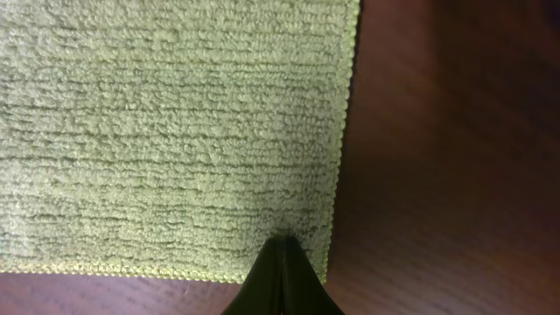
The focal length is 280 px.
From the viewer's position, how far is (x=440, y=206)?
0.299 feet

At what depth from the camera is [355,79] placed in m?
0.082

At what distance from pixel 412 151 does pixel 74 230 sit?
0.371 feet

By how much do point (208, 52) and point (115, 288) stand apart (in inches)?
3.54

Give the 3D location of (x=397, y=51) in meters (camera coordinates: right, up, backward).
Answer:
(0.034, 0.029, -0.079)

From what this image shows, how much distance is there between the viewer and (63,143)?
88 mm

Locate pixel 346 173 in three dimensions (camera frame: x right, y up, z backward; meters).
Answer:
(0.022, -0.006, -0.089)

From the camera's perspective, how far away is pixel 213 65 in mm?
81

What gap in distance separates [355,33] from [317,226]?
0.060 m

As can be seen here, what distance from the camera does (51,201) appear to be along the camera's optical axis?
0.092 m

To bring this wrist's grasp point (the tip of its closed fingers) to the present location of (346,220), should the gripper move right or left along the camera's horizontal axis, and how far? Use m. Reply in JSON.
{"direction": "right", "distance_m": 0.023}

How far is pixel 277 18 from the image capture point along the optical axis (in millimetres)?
78

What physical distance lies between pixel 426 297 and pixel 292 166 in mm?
69

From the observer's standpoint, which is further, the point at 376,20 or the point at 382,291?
the point at 382,291

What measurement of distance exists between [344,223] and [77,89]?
0.303 ft

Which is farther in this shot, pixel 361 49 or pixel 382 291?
pixel 382 291

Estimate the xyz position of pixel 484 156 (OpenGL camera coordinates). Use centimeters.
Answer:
(6.4, 0.0, -8.7)

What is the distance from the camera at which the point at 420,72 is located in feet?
0.264

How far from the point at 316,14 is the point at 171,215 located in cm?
7.6

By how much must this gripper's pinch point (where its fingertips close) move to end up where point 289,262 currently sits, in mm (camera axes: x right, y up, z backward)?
(3, 7, 20)

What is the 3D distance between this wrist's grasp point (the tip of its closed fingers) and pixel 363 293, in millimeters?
35

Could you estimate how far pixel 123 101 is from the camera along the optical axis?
84 millimetres

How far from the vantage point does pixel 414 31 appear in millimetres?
78
